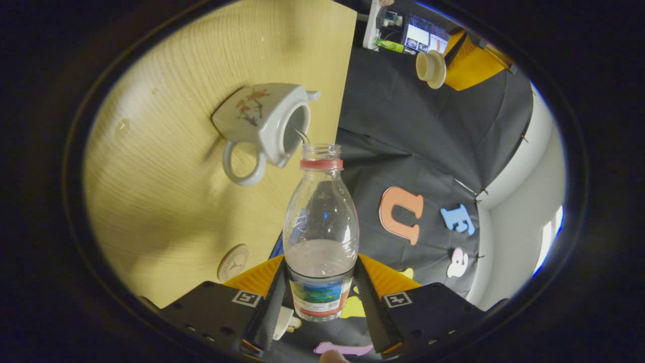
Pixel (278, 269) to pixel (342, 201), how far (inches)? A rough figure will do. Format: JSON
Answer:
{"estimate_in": 3}
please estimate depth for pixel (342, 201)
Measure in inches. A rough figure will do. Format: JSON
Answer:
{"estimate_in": 4}
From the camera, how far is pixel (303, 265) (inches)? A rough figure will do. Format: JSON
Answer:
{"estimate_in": 4}
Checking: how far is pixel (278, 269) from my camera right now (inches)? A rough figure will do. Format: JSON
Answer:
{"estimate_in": 4}
